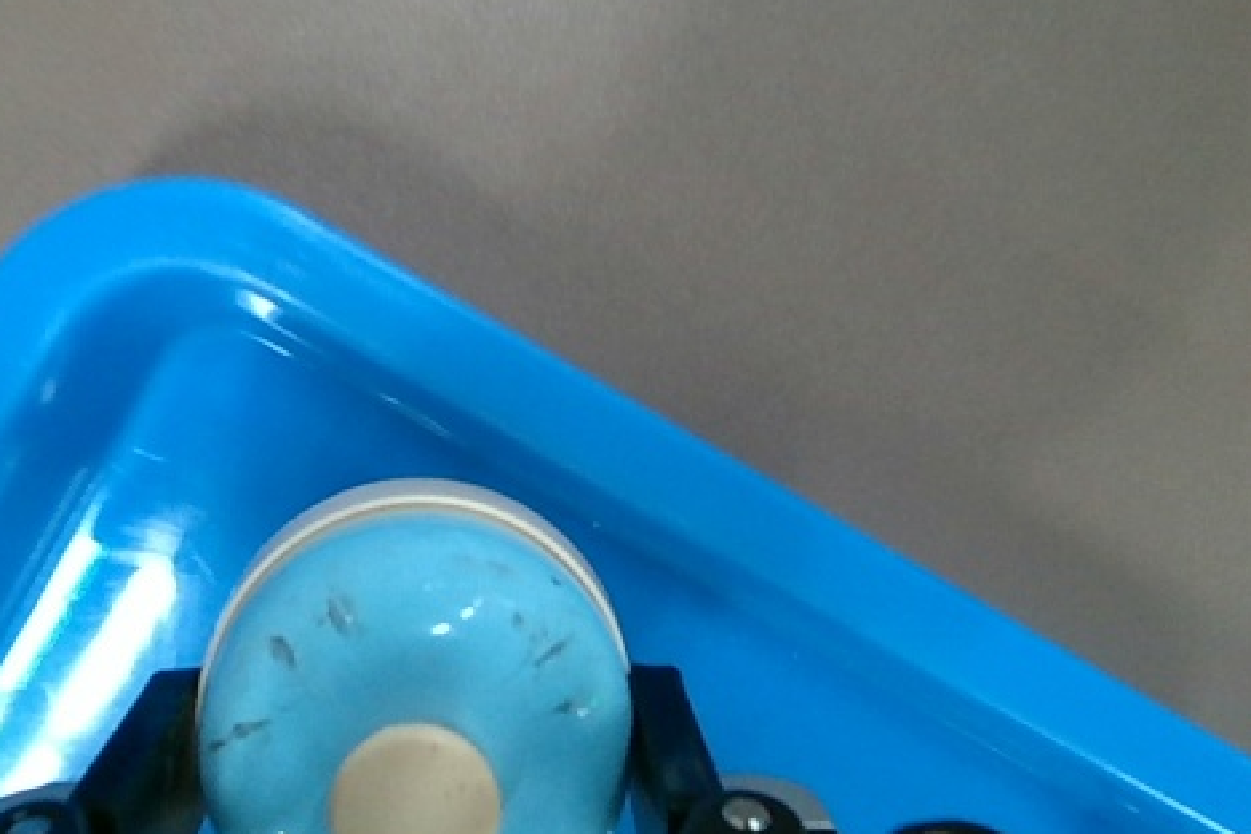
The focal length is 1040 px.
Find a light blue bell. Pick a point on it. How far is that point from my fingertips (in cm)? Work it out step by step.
Where the fingertips would meet: pixel (413, 709), depth ≈ 16.4 cm
Light blue bell: pixel (410, 715), depth ≈ 12.2 cm
Forward = object depth − fingertip depth = 12.2 − 16.4 = -4.2 cm
Right of the fingertips ≈ 0.2 cm
Down from the fingertips ≈ -1.5 cm
Distance = √(forward² + right² + down²) = √((-4.2)² + 0.2² + (-1.5)²) = 4.5 cm
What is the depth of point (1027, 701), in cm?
16.1
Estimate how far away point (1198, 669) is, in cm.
19.7
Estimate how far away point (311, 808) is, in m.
0.121
